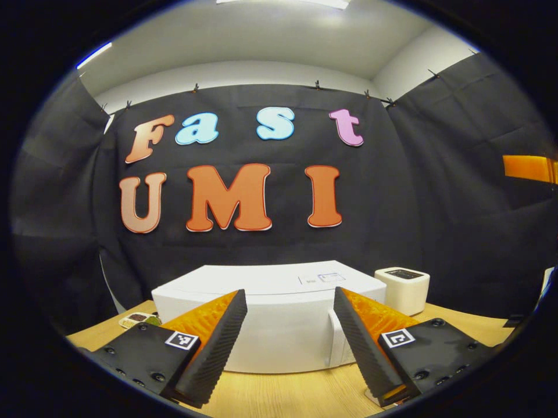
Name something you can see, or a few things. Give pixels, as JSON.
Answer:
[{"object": "wooden table", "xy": [286, 395]}, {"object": "small dish", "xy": [139, 319]}]

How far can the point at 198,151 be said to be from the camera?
75.9 centimetres

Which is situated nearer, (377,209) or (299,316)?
(299,316)

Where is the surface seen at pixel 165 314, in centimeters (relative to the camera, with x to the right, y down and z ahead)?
(-21.3, 22.0, 24.5)

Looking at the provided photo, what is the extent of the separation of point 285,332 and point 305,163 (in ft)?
2.384

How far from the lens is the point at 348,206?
2.470 ft

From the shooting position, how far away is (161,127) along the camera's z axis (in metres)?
0.780

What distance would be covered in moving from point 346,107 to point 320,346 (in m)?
1.206

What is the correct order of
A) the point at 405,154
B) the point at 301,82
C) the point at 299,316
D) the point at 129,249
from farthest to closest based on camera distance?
the point at 301,82 → the point at 405,154 → the point at 129,249 → the point at 299,316

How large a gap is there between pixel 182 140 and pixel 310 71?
1.716 meters

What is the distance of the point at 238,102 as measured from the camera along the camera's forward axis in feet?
2.851

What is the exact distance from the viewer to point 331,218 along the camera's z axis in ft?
2.440

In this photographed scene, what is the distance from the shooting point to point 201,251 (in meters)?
0.710

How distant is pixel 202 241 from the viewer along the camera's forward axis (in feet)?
2.343

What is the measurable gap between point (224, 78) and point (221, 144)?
1.389 meters

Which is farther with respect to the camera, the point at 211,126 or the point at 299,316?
the point at 211,126

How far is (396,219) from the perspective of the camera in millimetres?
712

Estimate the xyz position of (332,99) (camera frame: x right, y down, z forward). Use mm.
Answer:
(313, -753, 908)
